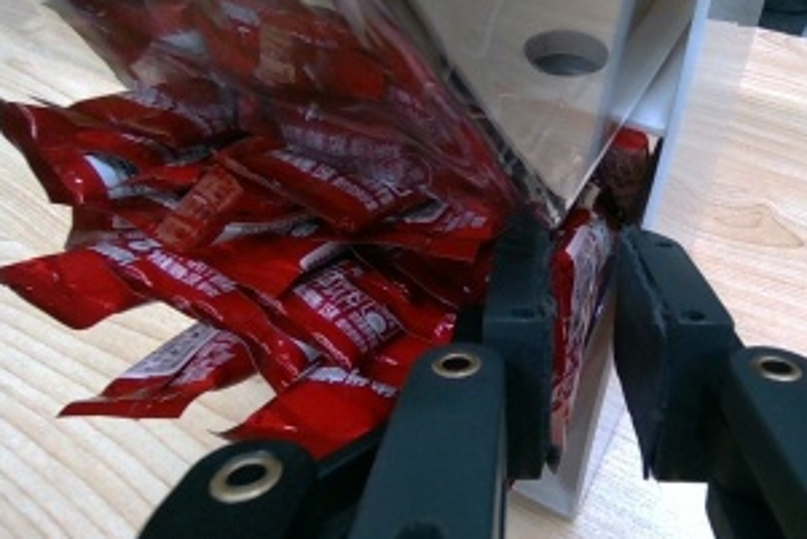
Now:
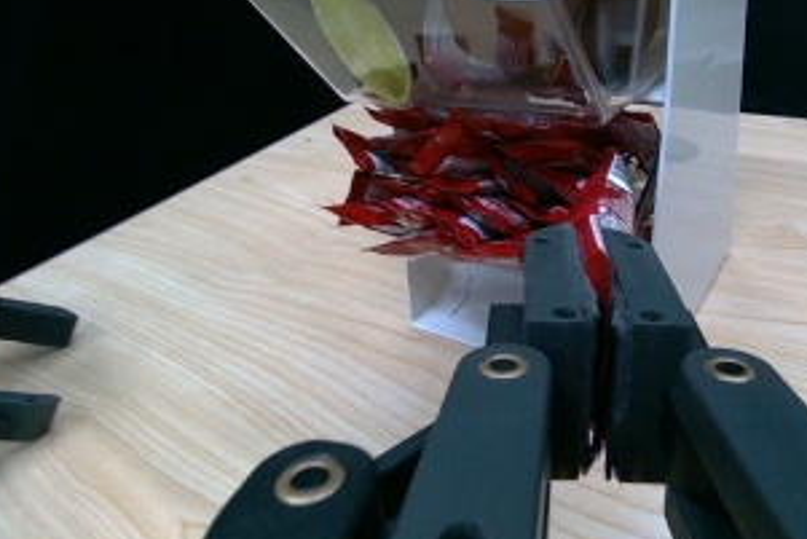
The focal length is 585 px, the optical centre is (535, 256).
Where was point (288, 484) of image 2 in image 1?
on the gripper
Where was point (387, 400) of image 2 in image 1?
hidden
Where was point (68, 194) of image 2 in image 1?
out of view
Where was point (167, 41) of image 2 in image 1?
out of view
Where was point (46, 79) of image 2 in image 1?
out of view
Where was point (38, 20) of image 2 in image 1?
out of view
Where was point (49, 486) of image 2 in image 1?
out of view
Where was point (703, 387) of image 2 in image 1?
on the gripper
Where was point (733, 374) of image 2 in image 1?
on the gripper
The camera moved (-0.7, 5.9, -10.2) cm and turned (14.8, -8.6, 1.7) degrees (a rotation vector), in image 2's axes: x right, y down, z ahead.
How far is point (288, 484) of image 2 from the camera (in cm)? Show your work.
Same point in image 1: it moves with the camera, so can't triangulate
Depth by eye ~ 5.6 cm
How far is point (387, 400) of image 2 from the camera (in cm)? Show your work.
Same point in image 1: hidden, so can't triangulate
Depth by eye ~ 27.8 cm
